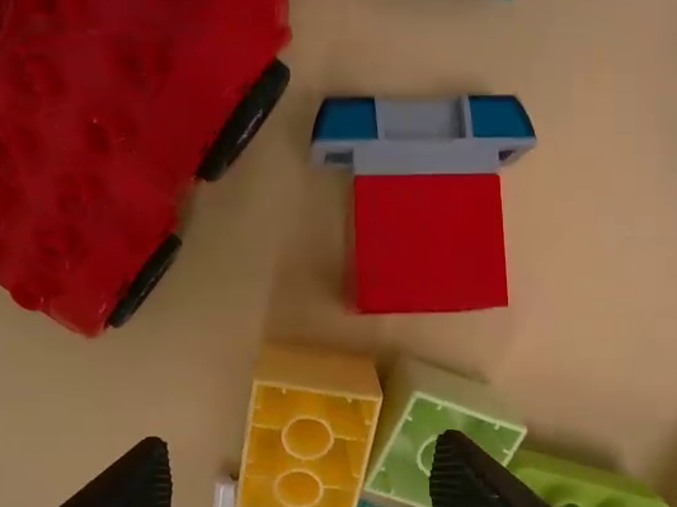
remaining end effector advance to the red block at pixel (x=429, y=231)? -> Approximately 3.3 centimetres.
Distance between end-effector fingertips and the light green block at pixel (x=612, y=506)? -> That's about 10.1 centimetres.
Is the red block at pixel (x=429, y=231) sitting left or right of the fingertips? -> Right, judging by the image.
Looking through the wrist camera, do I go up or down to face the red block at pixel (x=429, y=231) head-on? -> Head up to aim at the red block at pixel (x=429, y=231).
